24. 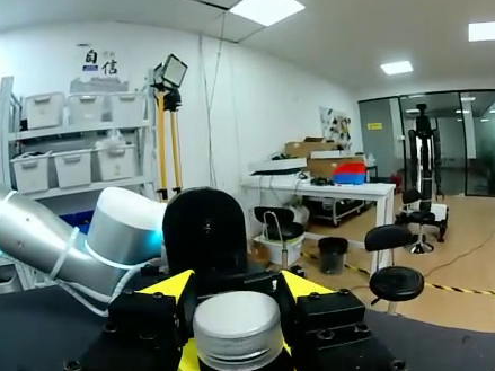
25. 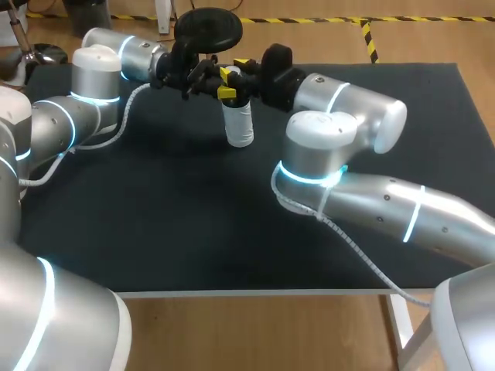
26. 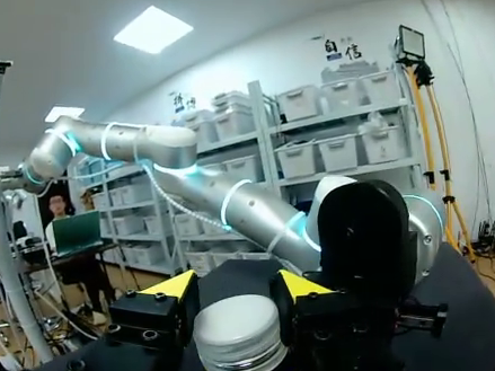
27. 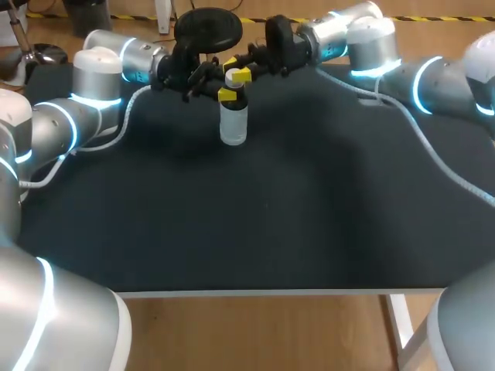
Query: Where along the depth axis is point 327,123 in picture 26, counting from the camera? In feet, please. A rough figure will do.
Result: About 6 ft.
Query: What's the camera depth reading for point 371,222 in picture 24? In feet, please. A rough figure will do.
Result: About 9 ft.
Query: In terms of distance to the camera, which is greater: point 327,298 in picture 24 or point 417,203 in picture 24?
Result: Point 417,203 in picture 24.
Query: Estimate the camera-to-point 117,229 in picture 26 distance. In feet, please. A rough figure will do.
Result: About 9 ft.
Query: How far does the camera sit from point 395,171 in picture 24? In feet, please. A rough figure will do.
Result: About 15 ft.
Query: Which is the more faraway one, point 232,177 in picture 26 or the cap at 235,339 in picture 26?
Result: Point 232,177 in picture 26.
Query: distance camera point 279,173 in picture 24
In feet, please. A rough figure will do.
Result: About 7 ft.
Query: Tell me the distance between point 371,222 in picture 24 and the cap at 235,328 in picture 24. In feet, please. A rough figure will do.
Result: About 11 ft.
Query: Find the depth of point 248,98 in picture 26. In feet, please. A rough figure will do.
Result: About 7 ft.
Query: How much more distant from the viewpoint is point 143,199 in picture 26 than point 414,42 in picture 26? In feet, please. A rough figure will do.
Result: About 5 ft.
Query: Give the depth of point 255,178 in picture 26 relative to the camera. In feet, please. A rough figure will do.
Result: About 6 ft.
